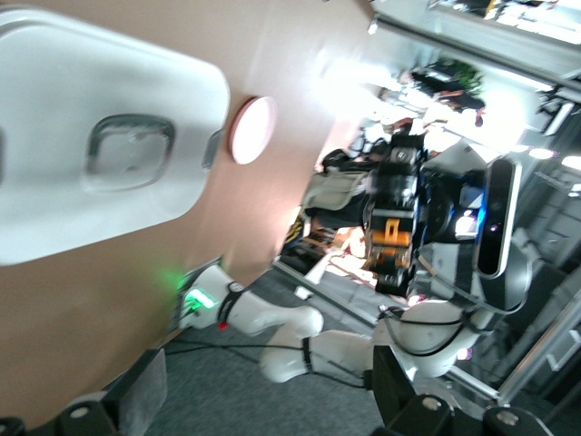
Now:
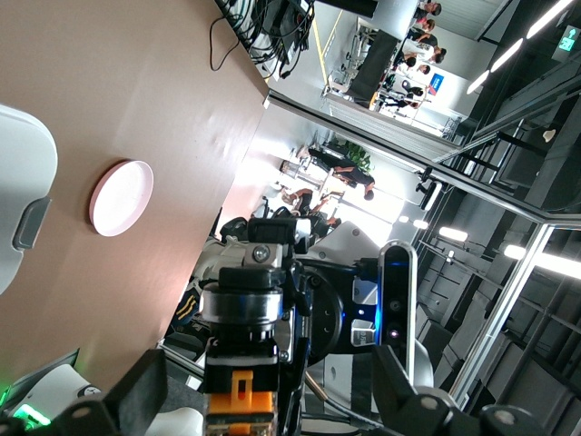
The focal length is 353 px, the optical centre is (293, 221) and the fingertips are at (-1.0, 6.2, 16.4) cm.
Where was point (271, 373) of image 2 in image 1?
[409, 223]
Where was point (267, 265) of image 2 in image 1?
[406, 163]
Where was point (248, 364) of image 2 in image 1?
[397, 216]
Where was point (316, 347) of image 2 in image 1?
[429, 232]
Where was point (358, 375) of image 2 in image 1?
[461, 268]
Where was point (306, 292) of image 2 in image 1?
[427, 188]
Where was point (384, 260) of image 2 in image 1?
[491, 170]
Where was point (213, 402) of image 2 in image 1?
[375, 235]
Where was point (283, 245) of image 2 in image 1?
[416, 151]
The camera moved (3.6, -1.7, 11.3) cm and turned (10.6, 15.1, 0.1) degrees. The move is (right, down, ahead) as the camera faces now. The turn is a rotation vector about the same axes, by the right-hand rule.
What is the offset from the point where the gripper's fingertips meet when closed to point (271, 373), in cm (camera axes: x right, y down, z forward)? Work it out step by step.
Same point in image 1: (409, 223)
Lens distortion: small
Corrected for the turn = (409, 223) rotated by (-10.6, -15.1, -0.1) degrees = (313, 288)
Parallax in y = 288 - 373 = -85 px
Pixels from centre = 288 - 221 = 67 px
Depth = (focal length × move down - pixels from centre × move ahead) / parallax = (353 × (-1.7) - 67 × 11.3) / (-85) = (-600.1 - 757.1) / (-85) = -1357.2 / (-85) = 16.0 cm
Right of the camera = (x - centre x) × depth / focal length = (271 - 293) × 16.0 / 353 = -1.0 cm
Down from the camera = (y - centre y) × depth / focal length = (373 - 221) × 16.0 / 353 = 6.9 cm
From the fingertips = (right, down, depth) - fingertips = (-1.0, 6.9, 16.0) - (-1.0, 6.2, 16.4) = (0.0, 0.7, -0.4) cm
Between the fingers? yes
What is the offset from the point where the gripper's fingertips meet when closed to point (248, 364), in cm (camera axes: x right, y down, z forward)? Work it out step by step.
Same point in image 1: (397, 216)
Lens distortion: small
Corrected for the turn = (397, 216) rotated by (-10.6, -15.1, -0.1) degrees = (302, 281)
Parallax in y = 281 - 364 = -83 px
Pixels from centre = 281 - 221 = 60 px
Depth = (focal length × move down - pixels from centre × move ahead) / parallax = (353 × (-1.7) - 60 × 11.3) / (-83) = (-600.1 - 678) / (-83) = -1278.1 / (-83) = 15.4 cm
Right of the camera = (x - centre x) × depth / focal length = (248 - 293) × 15.4 / 353 = -2.0 cm
Down from the camera = (y - centre y) × depth / focal length = (364 - 221) × 15.4 / 353 = 6.2 cm
From the fingertips = (right, down, depth) - fingertips = (-2.0, 6.2, 15.4) - (-1.0, 6.2, 16.4) = (-1.0, 0.0, -1.0) cm
Between the fingers? yes
